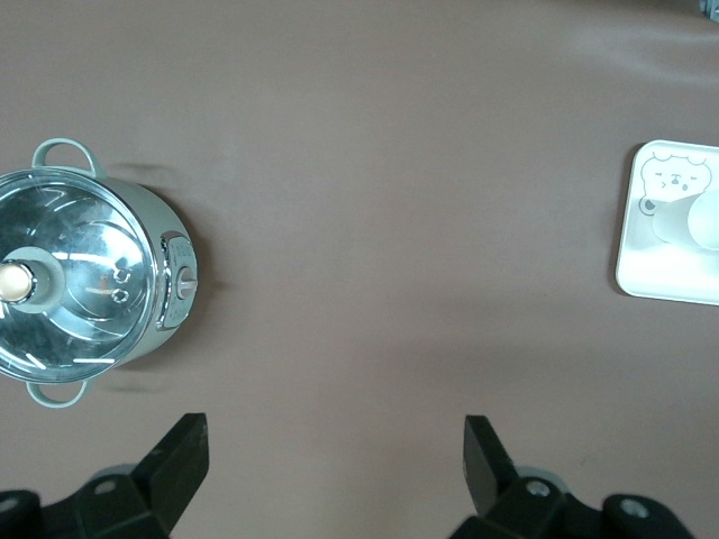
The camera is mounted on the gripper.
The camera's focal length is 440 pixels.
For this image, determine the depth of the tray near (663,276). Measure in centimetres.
62.2 cm
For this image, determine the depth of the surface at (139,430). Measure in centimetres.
63.3 cm
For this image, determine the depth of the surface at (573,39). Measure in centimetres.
60.1 cm
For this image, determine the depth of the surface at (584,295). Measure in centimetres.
62.7 cm
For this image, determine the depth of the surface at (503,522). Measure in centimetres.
8.8 cm
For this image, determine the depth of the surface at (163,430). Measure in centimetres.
63.4 cm
